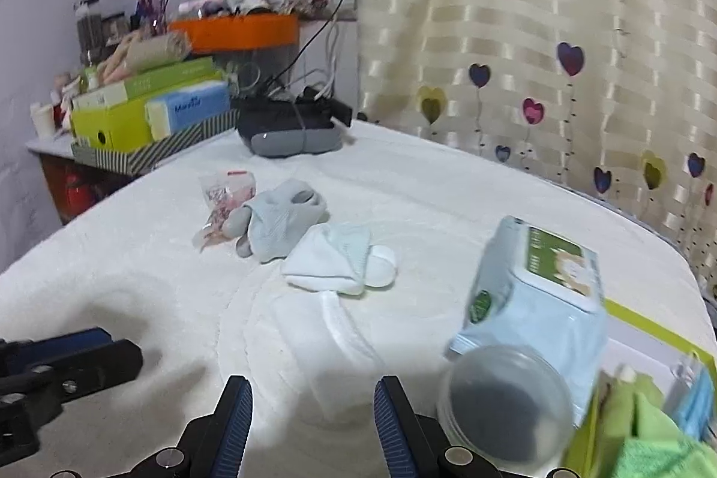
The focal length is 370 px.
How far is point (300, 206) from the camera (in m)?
0.30
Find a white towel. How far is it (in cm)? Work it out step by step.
Pixel: (336, 258)
Opposite edges: (290, 252), (396, 264)
Apparent span = √((396 − 290)² + (264 − 252)²) = 107 px
Actual span ≈ 7.8 cm
Depth = focal length × actual span ÷ apparent span = 370 × 7.8 ÷ 107 = 27.0 cm
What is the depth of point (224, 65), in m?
0.69
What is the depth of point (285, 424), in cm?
20.3
